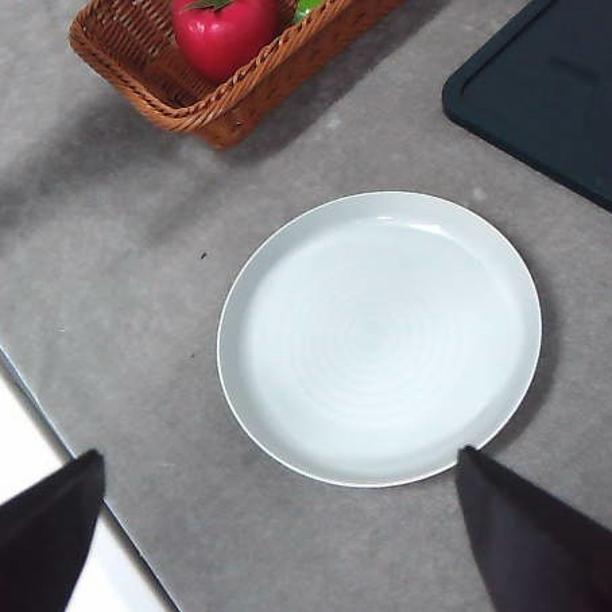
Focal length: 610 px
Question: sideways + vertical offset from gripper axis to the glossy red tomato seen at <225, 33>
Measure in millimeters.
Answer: 39 millimeters left, 107 millimeters up

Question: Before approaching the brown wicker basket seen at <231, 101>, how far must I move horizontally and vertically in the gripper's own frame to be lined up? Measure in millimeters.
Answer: 33 millimeters left, 62 millimeters up

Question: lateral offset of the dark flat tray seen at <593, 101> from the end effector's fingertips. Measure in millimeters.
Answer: 196 millimeters right

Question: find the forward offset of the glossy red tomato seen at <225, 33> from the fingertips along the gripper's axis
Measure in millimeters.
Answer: 375 millimeters

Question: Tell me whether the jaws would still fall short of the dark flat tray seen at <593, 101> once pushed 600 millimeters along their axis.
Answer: No

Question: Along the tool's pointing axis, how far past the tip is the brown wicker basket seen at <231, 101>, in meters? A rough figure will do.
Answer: 0.33 meters

